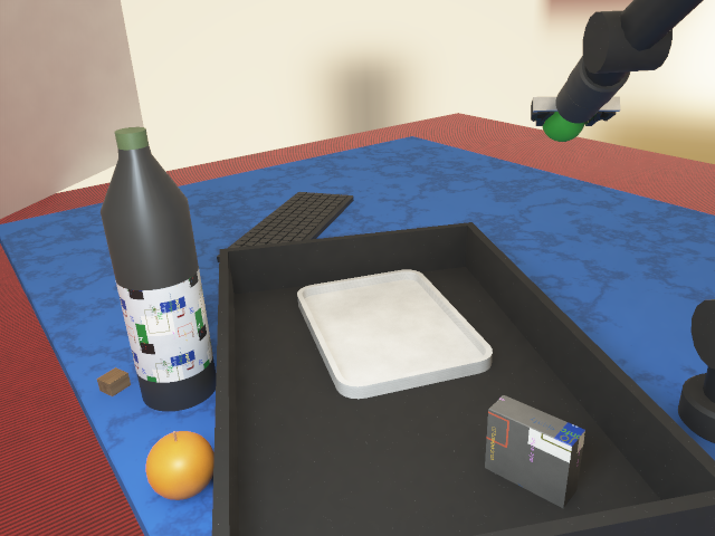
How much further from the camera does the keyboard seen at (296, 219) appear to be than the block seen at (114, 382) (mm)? 475 millimetres
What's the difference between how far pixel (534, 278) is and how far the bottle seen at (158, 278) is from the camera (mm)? 338 millimetres
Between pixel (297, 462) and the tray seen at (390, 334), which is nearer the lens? Pixel (297, 462)
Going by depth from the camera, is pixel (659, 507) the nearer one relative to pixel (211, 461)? Yes
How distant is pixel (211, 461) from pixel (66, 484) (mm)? 1599 millimetres
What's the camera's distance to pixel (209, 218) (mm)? 1286 millimetres
